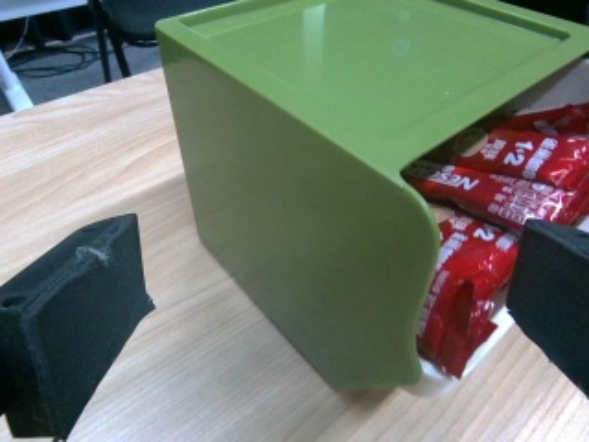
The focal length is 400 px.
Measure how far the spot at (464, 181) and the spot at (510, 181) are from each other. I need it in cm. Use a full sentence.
The straight-line distance between the spot at (464, 181) and the spot at (510, 181) is 1.7 centimeters.
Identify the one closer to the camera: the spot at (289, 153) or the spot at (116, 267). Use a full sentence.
Of the spot at (289, 153) and the spot at (116, 267), the lower depth value goes to the spot at (116, 267).
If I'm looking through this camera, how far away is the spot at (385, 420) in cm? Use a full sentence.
The range from the camera to the spot at (385, 420) is 17.7 centimeters.
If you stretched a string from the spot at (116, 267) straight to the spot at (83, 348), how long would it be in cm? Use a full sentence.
From the spot at (116, 267) to the spot at (83, 348) it is 1.6 centimeters.
